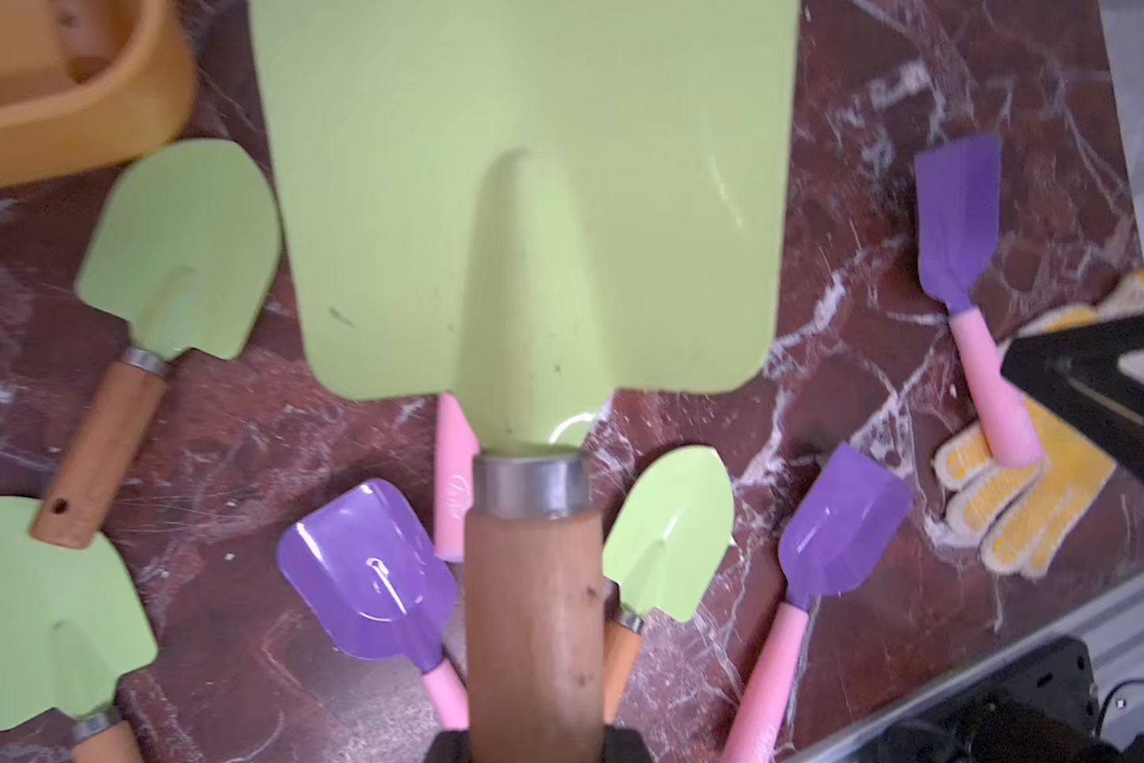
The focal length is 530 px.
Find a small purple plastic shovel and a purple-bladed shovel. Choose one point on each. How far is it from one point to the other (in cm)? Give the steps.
Small purple plastic shovel: pixel (847, 518), depth: about 34.0 cm
Purple-bladed shovel: pixel (957, 169), depth: about 34.0 cm
Difference in the image plane: about 22.3 cm
Depth difference = 34.0 - 34.0 = 0.0 cm
Total distance = sqrt(difference in the image plane^2 + depth difference^2) = sqrt(22.3^2 + 0.0^2) = 22.3 cm
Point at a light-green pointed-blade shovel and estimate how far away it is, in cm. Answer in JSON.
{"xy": [41, 626], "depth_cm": 25.3}
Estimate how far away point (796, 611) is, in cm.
33.2
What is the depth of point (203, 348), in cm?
26.2
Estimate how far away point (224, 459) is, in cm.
27.1
